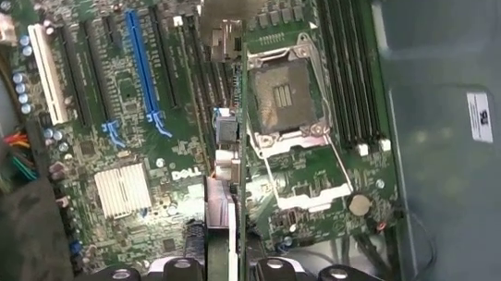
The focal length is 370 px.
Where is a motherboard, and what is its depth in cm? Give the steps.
Position in the image: (122, 90)
Opposite edges: (37, 147), (377, 54)
Size in the image = √((377 − 37)² + (147 − 54)²) = 352 px
Real size ≈ 31.2 cm
Depth = focal length × real size ÷ size in the image = 370 × 31.2 ÷ 352 = 32.8 cm
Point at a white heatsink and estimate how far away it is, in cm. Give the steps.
Position in the image: (124, 191)
Opposite edges: (100, 197), (147, 185)
Size in the image = √((147 − 100)² + (197 − 185)²) = 49 px
Real size ≈ 4.5 cm
Depth = focal length × real size ÷ size in the image = 370 × 4.5 ÷ 49 = 34.0 cm
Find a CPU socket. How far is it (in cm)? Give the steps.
Position in the image: (288, 105)
Opposite edges: (276, 49), (293, 146)
Size in the image = √((293 − 276)² + (146 − 49)²) = 98 px
Real size ≈ 8.7 cm
Depth = focal length × real size ÷ size in the image = 370 × 8.7 ÷ 98 = 32.8 cm
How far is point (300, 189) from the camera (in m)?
0.337
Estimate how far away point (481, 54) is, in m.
0.207
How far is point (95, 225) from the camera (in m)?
0.338
